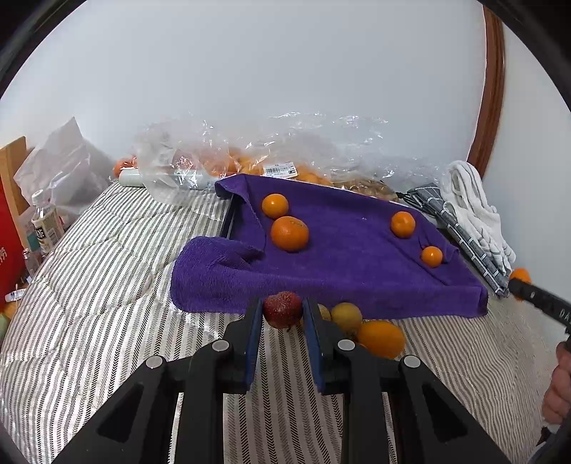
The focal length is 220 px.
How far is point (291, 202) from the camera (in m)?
0.319
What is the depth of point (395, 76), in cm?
34.9
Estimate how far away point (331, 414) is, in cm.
11.4
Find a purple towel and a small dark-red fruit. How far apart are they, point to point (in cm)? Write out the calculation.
Purple towel: pixel (339, 264), depth ≈ 23.5 cm
Small dark-red fruit: pixel (283, 309), depth ≈ 11.3 cm
Gap in the image plane ≈ 6.4 cm
Depth gap = 23.5 − 11.3 = 12.2 cm
Total distance = √(gap in the image plane² + depth gap²) = √(6.4² + 12.2²) = 13.8 cm
